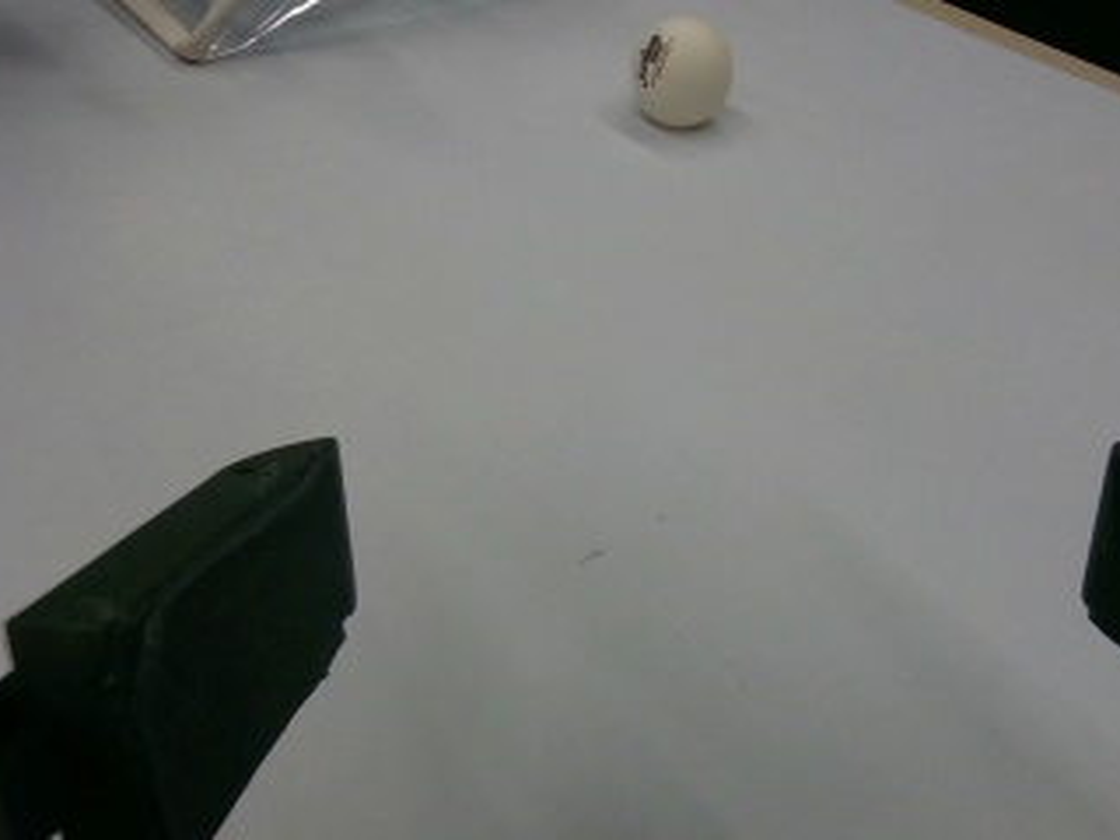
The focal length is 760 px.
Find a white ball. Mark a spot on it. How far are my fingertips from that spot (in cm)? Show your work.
Where the fingertips would meet: at (713, 463), depth ~ 11.2 cm
White ball: at (684, 57), depth ~ 28.0 cm
Ahead = object depth - fingertip depth = 28.0 - 11.2 = 16.8 cm
Right of the fingertips ~ 0.3 cm
Down from the fingertips ~ -14.0 cm
Distance = sqrt(ahead**2 + right**2 + down**2) = sqrt(16.8**2 + 0.3**2 + (-14.0)**2) = 21.9 cm
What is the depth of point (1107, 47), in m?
1.396
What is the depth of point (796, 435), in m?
0.200
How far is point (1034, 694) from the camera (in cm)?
15.8
